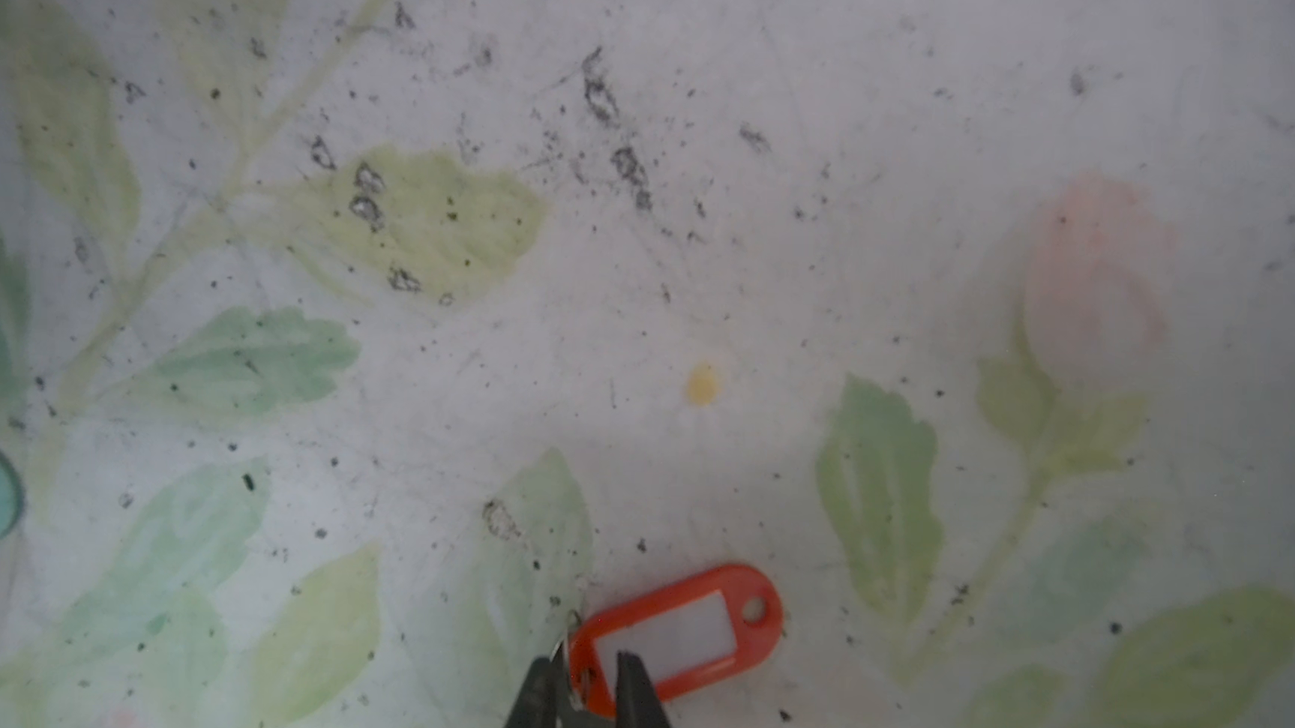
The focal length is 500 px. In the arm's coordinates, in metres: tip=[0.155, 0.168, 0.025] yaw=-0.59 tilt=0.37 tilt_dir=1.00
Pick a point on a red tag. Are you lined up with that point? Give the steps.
Red tag: at (690, 638)
Spot straight below the gripper: (579, 633)
Gap right in the picture ~ 0.026 m
Gap up in the picture ~ -0.002 m
Picture right, in the arm's axes = (cos(yaw), sin(yaw)) = (cos(-0.59), sin(-0.59)) = (0.831, -0.556)
Picture up, in the arm's axes = (-sin(yaw), cos(yaw)) = (0.556, 0.831)
Move = gap right * picture right + gap up * picture up = 0.026 * (0.831, -0.556) + (-0.002) * (0.556, 0.831) = (0.020, -0.016) m
Goal = tip + move = (0.155, 0.168) + (0.020, -0.016) = (0.175, 0.152) m
Distance to move = sqrt(0.020**2 + (-0.016)**2) = 0.026 m
Lined up (within 0.02 m)? 0.026 >= 0.02, so no
